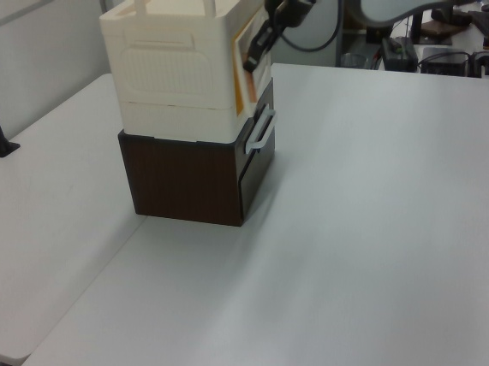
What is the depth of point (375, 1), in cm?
72.7
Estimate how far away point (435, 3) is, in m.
0.74
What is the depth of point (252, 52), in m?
0.94
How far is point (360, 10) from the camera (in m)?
0.75
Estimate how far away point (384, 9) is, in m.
0.73
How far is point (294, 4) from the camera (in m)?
0.85
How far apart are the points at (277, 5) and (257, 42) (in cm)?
6.7
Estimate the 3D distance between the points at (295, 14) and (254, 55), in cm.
10.8
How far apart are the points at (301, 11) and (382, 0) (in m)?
0.17
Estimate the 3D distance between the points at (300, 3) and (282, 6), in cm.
3.0
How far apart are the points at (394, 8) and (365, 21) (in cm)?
4.8
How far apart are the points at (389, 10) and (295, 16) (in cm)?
18.1
